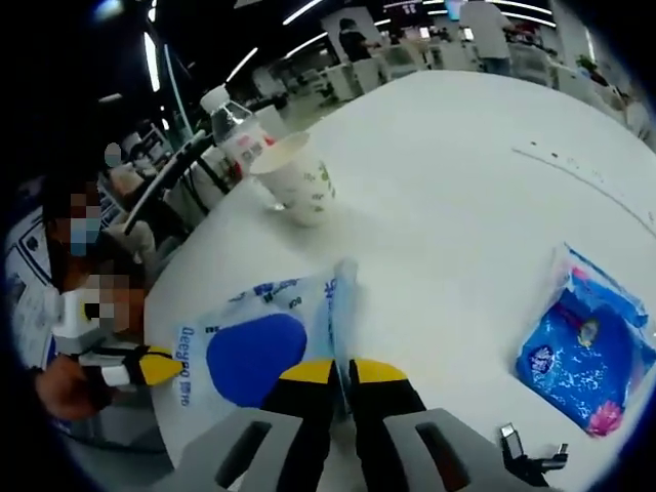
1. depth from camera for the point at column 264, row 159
7.9 inches
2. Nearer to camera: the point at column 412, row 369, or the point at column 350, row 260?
the point at column 412, row 369
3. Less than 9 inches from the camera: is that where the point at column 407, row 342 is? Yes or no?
yes
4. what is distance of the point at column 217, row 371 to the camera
6.1 inches
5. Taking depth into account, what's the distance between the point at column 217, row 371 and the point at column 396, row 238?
7.9 inches
